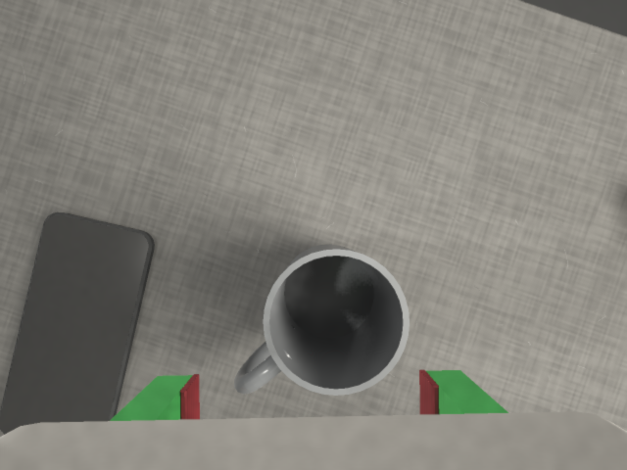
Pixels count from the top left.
- the mug at (329, 324) depth value: 31.8 centimetres.
- the mug at (329, 324) to the phone at (76, 322) straight line: 17.6 centimetres.
- the spot at (403, 396) range from camera: 32.2 centimetres.
- the spot at (403, 396)–the spot at (602, 34) distance: 29.3 centimetres.
- the phone at (76, 322) z-depth: 31.4 centimetres.
- the spot at (322, 14) depth from viewpoint: 32.2 centimetres.
- the spot at (602, 34) depth (from camera): 32.1 centimetres.
